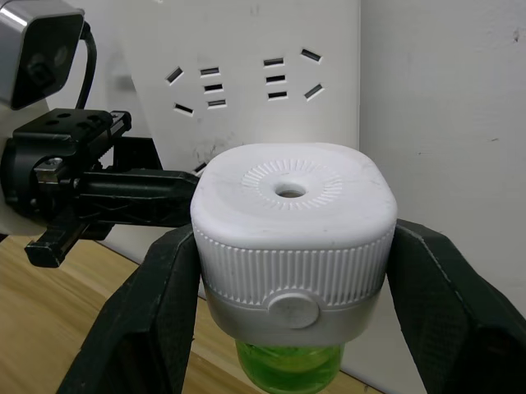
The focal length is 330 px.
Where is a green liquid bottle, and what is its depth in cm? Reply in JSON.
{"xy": [278, 369], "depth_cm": 10.4}
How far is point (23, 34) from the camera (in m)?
0.108
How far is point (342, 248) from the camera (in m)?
0.073
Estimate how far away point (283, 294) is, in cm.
7.8
